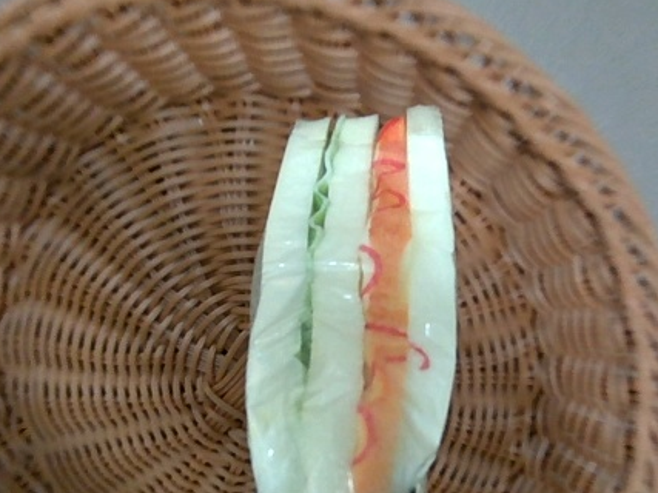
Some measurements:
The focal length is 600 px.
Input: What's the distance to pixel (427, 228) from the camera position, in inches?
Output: 5.8 in
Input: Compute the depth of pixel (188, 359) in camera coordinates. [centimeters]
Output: 24.4 cm
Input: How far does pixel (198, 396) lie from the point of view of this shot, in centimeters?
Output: 24.6 cm
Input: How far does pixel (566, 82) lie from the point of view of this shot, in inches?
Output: 9.1 in
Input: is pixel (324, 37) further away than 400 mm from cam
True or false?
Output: False
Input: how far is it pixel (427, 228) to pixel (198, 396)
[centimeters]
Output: 14.2 cm
